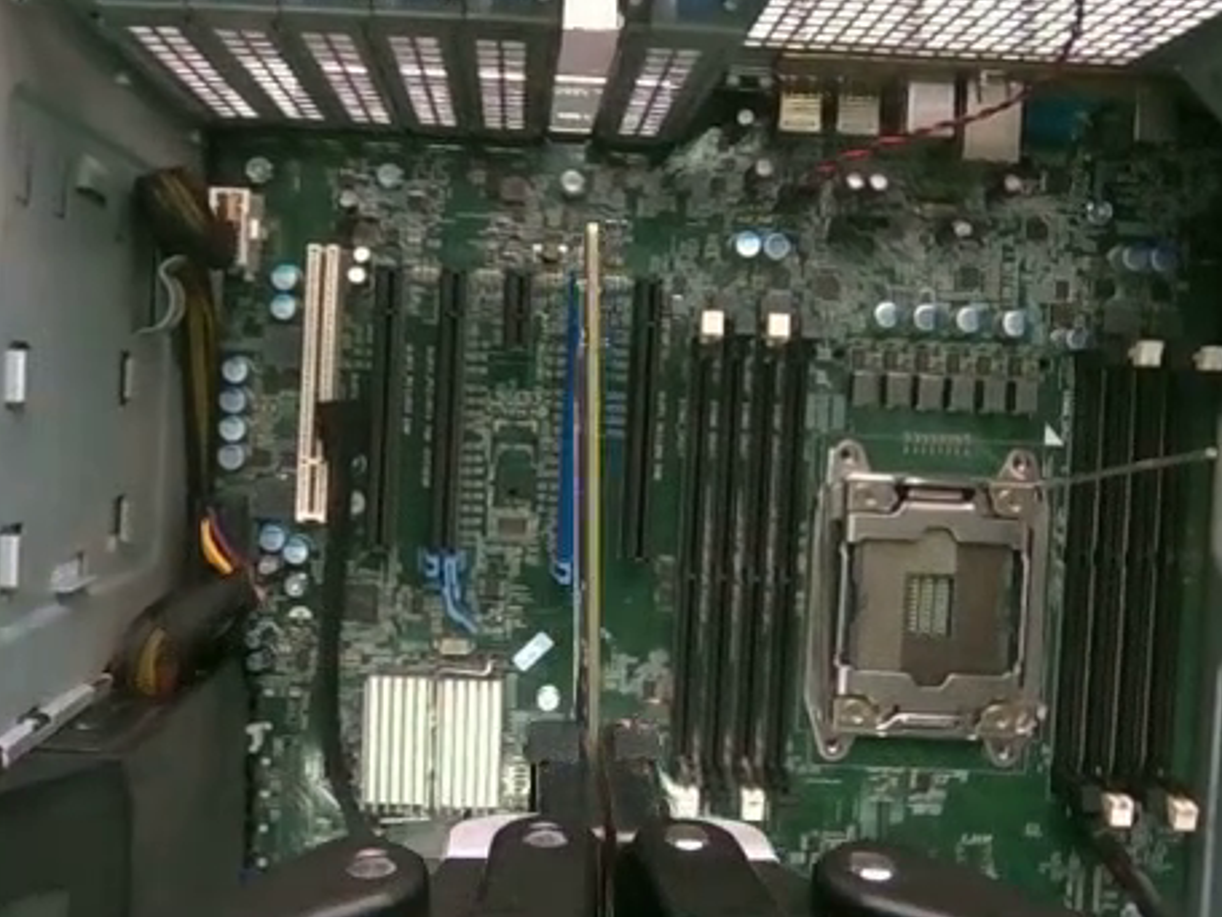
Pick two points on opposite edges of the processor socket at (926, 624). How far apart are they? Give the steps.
True span: about 8.2 cm
Opposite edges: (923, 736), (932, 479)
Span in the image = sqrt((932 - 923)^2 + (736 - 479)^2) = 257 px
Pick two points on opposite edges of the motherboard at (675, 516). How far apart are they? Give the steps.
True span: about 30.7 cm
Opposite edges: (253, 520), (1205, 511)
Span in the image = sqrt((1205 - 253)^2 + (520 - 511)^2) = 952 px
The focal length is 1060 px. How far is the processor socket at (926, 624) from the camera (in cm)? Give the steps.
Depth = focal length * true span / span in the image = 1060 * 8.2 / 257 = 33.8 cm
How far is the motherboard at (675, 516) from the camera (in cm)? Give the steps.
Depth = focal length * true span / span in the image = 1060 * 30.7 / 952 = 34.2 cm
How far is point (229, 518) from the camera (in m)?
0.317
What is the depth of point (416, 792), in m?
0.329
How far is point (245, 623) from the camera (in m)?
0.334
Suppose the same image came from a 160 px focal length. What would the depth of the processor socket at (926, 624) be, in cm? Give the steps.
Depth = focal length * true span / span in the image = 160 * 8.2 / 257 = 5.1 cm
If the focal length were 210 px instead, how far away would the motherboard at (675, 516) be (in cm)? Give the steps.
Depth = focal length * true span / span in the image = 210 * 30.7 / 952 = 6.8 cm
